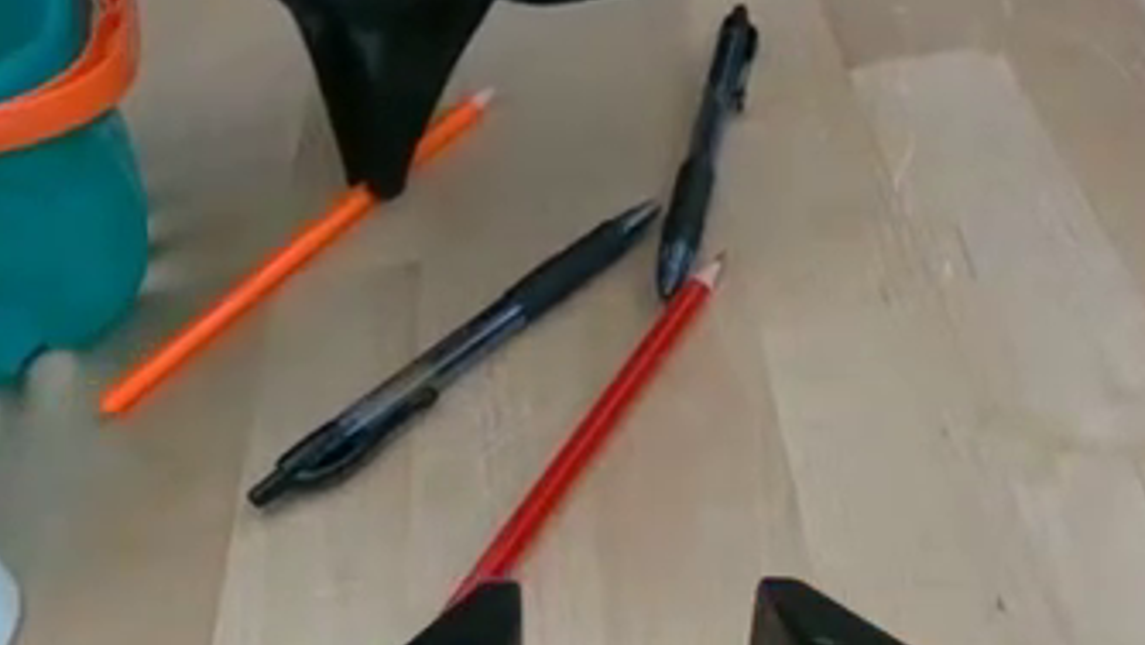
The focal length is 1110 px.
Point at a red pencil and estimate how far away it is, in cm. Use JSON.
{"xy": [663, 334], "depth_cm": 29.6}
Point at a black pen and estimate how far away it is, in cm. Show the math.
Pixel: (351, 437)
Endpoints: (258, 506), (656, 213)
Apparent size = √((656 - 258)² + (506 - 213)²) = 494 px
True size ≈ 14.1 cm
Depth = focal length × true size / apparent size = 1110 × 14.1 / 494 = 31.7 cm
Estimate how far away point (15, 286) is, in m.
0.324
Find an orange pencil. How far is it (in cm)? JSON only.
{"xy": [114, 392], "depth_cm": 32.5}
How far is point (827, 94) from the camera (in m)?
0.356
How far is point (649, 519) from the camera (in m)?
0.265
